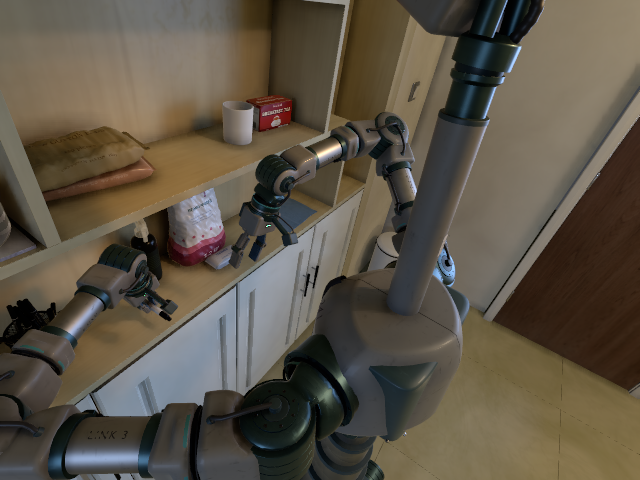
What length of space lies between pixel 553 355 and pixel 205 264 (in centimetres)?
217.6

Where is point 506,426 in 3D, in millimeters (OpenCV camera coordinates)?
(930, 930, 1681)

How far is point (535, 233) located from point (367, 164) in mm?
1072

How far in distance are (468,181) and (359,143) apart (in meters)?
1.423

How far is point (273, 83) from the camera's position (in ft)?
3.633

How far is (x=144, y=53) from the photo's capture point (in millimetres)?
744

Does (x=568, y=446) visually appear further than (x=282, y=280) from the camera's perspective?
Yes

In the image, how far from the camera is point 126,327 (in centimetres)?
84.0

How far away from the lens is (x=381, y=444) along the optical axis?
1.524 meters

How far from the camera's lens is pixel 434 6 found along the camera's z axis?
0.945ft

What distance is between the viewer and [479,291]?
223.8cm

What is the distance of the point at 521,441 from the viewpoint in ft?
5.356

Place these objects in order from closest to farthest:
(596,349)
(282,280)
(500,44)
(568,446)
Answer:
(500,44) → (282,280) → (568,446) → (596,349)

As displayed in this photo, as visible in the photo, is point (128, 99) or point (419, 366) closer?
point (419, 366)

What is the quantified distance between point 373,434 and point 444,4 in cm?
55.6

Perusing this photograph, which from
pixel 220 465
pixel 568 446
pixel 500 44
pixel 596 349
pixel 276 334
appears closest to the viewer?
pixel 500 44

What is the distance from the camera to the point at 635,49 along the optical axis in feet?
4.497

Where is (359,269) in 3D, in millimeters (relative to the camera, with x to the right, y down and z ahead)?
(280, 209, 2388)

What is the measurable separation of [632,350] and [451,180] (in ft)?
7.378

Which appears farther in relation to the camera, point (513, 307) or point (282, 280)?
point (513, 307)

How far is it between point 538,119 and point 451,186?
165.3cm

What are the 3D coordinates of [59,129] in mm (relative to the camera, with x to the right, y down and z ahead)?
(-519, -220, 672)

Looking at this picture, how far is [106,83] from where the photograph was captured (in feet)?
2.319
